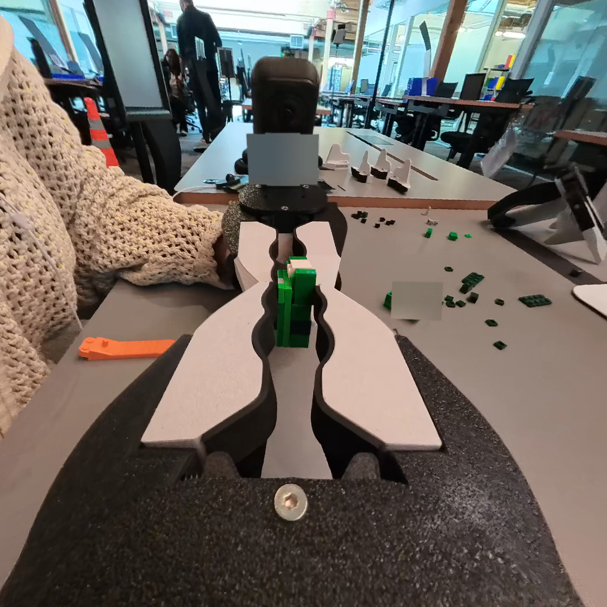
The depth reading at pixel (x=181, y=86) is 330.2 cm.
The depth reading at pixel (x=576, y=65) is 386.7 cm.
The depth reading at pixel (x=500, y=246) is 46.2 cm.
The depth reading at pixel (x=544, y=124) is 431.2 cm.
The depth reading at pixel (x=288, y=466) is 17.1 cm.
